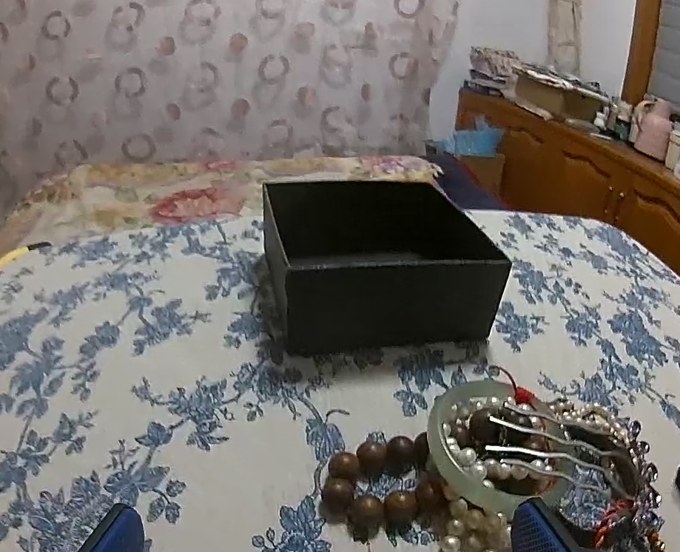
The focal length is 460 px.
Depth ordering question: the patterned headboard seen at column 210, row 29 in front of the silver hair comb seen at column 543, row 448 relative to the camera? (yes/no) no
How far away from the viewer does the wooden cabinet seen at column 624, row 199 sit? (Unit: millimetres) 1355 mm
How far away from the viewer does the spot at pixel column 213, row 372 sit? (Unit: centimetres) 23.6 cm
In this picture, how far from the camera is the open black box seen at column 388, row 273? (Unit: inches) 9.1 in
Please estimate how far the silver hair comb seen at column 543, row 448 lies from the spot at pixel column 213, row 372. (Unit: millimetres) 172 mm
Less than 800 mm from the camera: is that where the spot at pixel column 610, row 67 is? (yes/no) no
